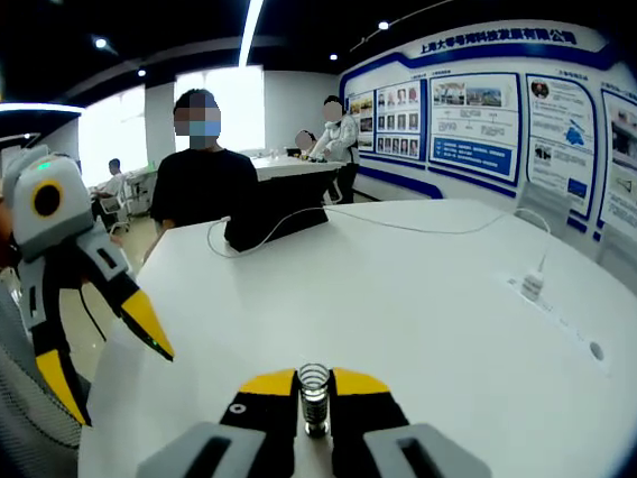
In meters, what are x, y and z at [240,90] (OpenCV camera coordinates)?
(-1.416, -2.800, 3.601)

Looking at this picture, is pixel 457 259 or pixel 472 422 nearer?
pixel 472 422

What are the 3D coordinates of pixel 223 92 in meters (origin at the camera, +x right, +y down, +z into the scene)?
(-1.710, -2.742, 3.503)

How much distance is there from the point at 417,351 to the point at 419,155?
2.896 m

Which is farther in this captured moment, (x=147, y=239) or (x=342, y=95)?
(x=342, y=95)

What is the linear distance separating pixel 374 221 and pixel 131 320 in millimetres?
505

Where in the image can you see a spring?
(312, 378)

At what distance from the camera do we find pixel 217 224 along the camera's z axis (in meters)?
0.536

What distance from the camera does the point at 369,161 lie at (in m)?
3.672

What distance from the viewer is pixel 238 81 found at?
11.534 ft

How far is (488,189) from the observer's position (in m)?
1.780

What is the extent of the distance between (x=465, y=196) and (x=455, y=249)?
7.017ft

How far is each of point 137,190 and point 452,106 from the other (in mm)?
5009

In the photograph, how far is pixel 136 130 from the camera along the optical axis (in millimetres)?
3095

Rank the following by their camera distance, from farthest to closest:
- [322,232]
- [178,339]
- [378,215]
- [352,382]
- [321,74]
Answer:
1. [321,74]
2. [378,215]
3. [322,232]
4. [178,339]
5. [352,382]

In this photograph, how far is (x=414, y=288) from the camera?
0.958ft

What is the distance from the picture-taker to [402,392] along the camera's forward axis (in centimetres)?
15.4

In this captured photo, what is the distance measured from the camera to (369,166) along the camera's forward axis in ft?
12.199
